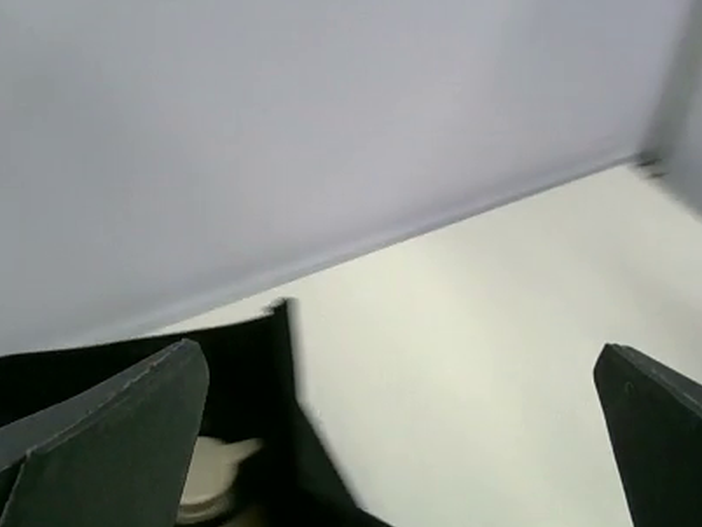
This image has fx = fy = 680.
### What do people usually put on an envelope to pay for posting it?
A postage stamp

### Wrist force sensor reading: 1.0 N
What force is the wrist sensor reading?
The wrist sensor reads 1.0 N.

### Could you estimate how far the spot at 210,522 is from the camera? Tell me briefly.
Approximately 16.0 inches.

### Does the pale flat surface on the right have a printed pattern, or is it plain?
It is plain, with no printed pattern.

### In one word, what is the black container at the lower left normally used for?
Storage

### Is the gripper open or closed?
The gripper is open.

